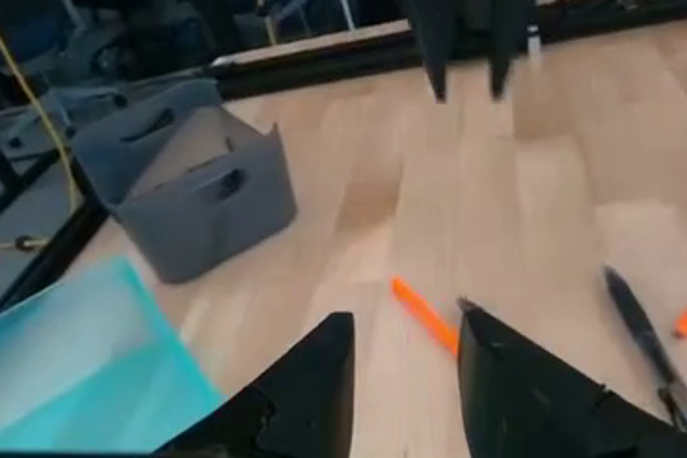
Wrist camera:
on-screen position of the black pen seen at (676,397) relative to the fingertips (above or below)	below
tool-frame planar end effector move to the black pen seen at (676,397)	right 13.9 centimeters, down 10.9 centimeters
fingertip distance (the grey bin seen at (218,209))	35.1 centimeters
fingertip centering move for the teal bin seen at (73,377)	left 19.9 centimeters, down 17.0 centimeters
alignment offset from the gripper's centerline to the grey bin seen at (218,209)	left 11.0 centimeters, down 7.6 centimeters
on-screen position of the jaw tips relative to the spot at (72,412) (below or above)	above
